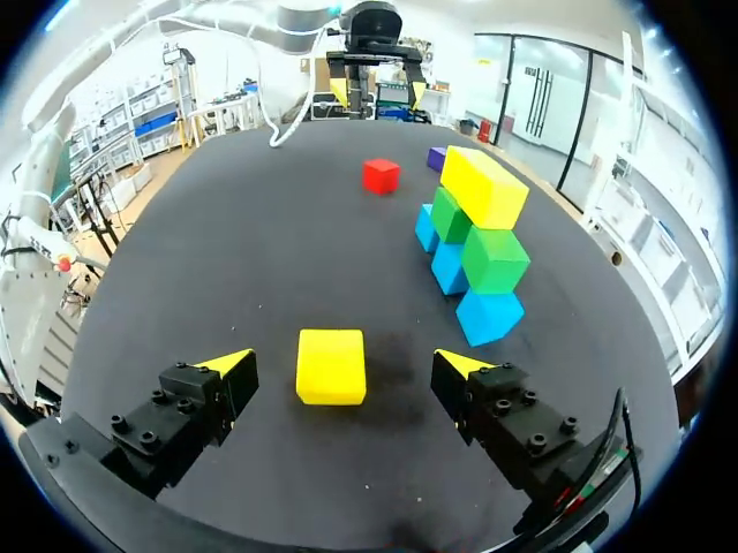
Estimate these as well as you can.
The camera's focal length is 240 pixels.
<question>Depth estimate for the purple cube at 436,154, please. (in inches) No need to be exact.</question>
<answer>around 12 in</answer>
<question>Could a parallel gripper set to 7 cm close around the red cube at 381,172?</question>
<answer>yes</answer>
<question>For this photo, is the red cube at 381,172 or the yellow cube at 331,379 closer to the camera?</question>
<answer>the yellow cube</answer>
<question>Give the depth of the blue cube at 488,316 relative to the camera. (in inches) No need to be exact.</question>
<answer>around 5 in</answer>
